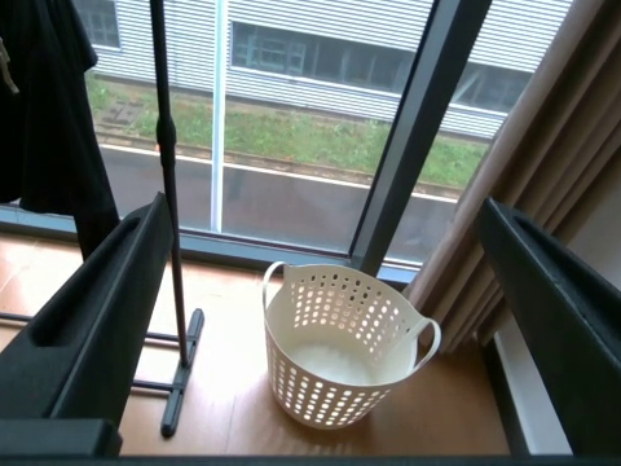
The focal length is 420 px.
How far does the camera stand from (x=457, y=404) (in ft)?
4.362

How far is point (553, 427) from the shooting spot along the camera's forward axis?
3.720 ft

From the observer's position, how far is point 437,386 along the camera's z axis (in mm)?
1365

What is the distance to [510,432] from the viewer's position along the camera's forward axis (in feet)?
4.202

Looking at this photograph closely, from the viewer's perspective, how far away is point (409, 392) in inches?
52.20

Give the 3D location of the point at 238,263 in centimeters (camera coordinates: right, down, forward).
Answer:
(-27.5, 11.5, 156.0)

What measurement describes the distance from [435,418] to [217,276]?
86.0 cm

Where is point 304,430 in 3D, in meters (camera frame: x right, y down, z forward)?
(-0.020, 0.561, 1.180)

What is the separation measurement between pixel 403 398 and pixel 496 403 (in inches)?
12.61

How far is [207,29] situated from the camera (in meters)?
1.228

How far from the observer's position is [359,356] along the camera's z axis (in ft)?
4.338

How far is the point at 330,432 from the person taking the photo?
119.0 cm

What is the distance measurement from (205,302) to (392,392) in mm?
682

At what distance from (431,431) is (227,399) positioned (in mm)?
615

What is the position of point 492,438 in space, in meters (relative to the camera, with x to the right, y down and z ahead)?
(0.547, 0.620, 1.273)

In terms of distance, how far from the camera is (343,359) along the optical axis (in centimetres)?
131.8
